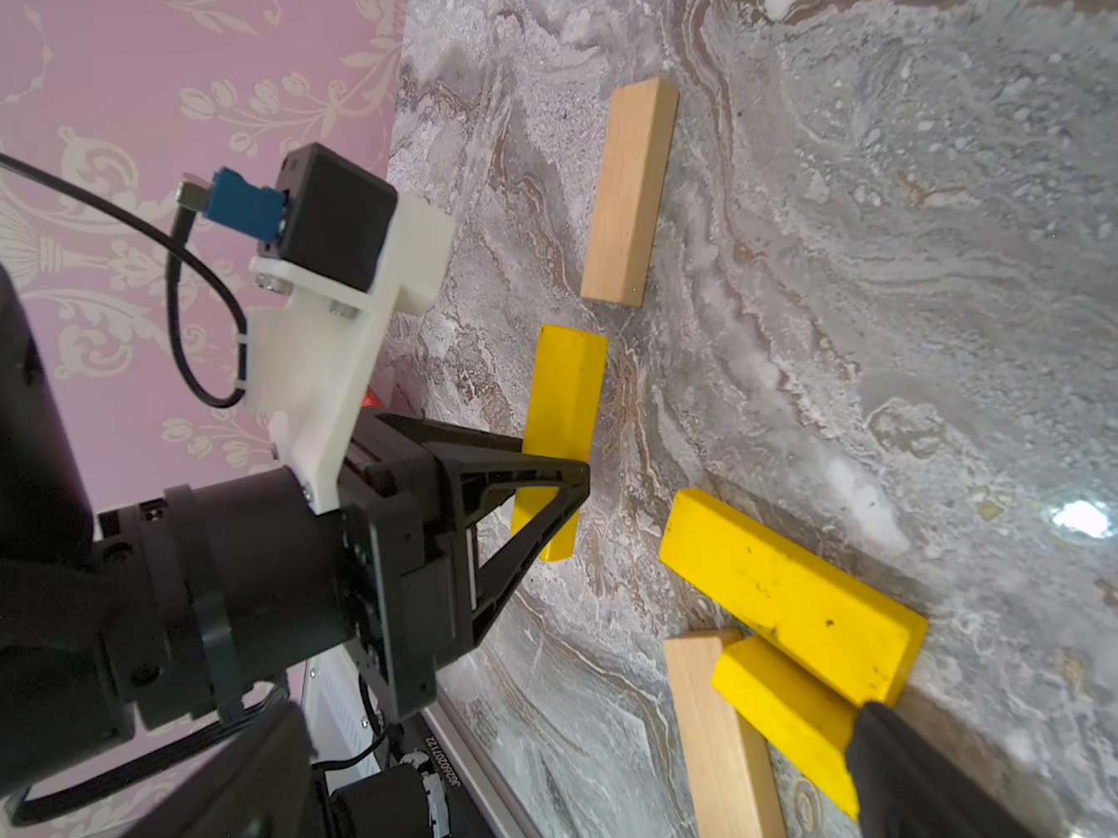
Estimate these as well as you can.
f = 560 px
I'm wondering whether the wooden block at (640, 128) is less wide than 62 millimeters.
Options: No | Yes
Yes
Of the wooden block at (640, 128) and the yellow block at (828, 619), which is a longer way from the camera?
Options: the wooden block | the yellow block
the wooden block
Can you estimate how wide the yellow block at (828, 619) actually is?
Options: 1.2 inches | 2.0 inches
1.2 inches
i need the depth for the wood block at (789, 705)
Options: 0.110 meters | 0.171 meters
0.171 meters
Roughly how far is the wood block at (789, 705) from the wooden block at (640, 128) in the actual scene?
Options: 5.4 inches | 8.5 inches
8.5 inches
